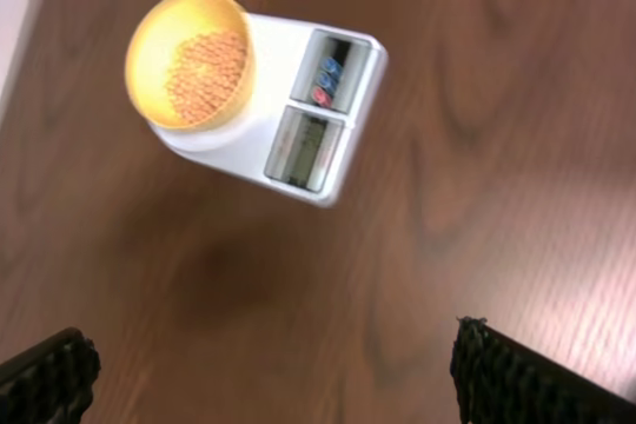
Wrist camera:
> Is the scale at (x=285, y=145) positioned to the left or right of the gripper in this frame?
right
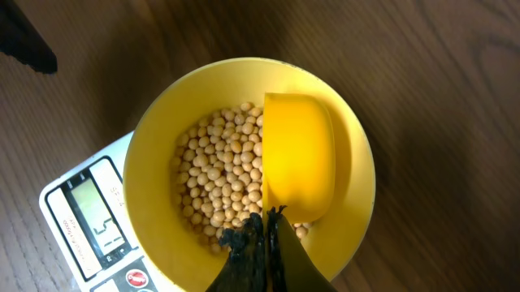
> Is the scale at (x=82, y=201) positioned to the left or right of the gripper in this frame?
left
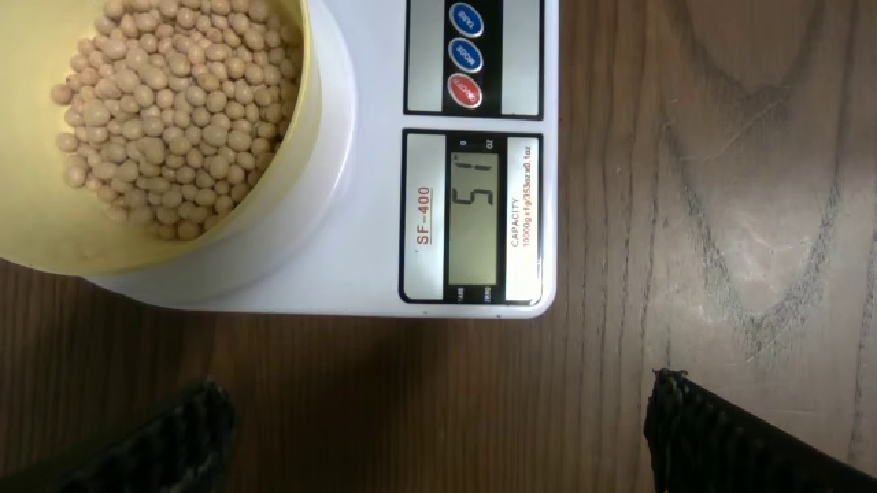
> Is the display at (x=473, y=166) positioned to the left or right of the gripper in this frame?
right
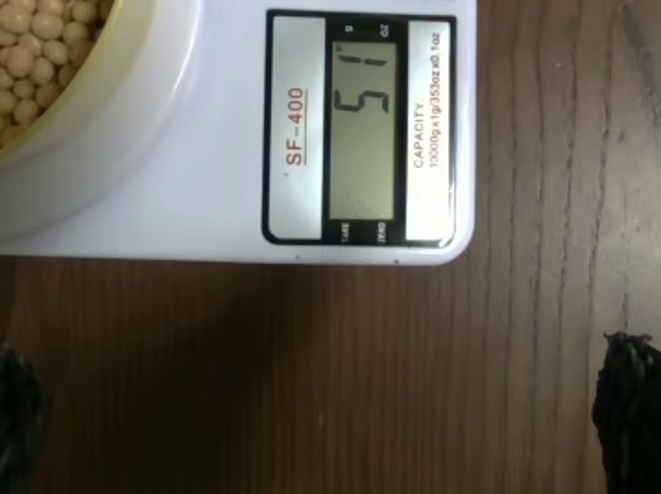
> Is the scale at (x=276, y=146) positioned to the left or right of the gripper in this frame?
left
